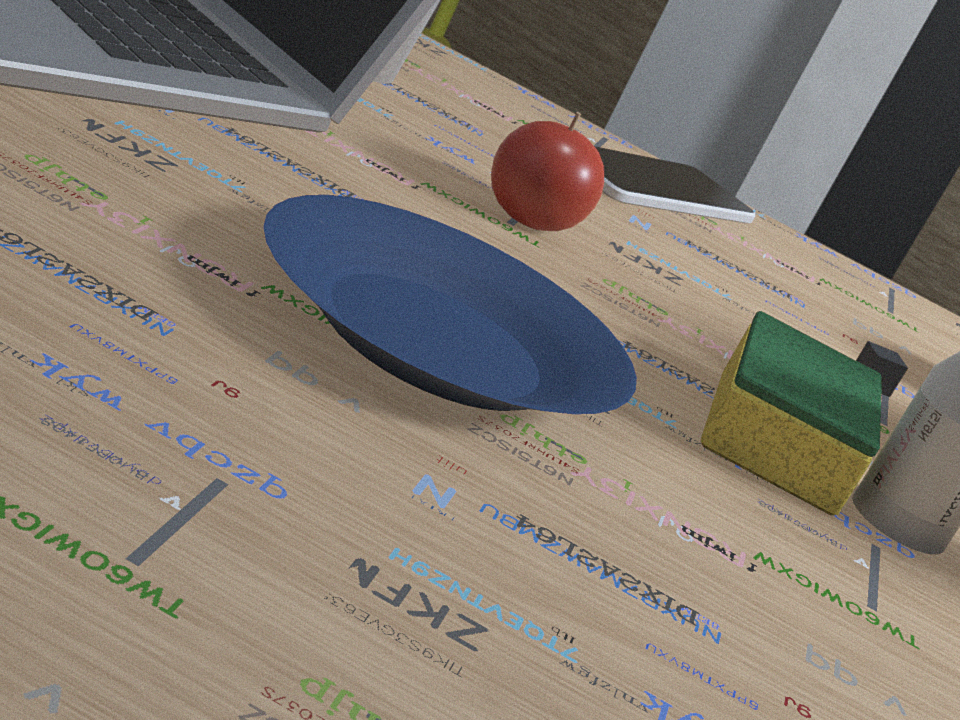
Input: Distance of the sponge located at (796,414) relative to the block located at (884,365)?
Output: 208 millimeters.
Input: how far away is the phone located at (668,187) from the plate located at (448,308)
Output: 376 millimeters.
Input: Estimate how far from the lens the block located at (884,365) is.
Output: 874 millimeters.
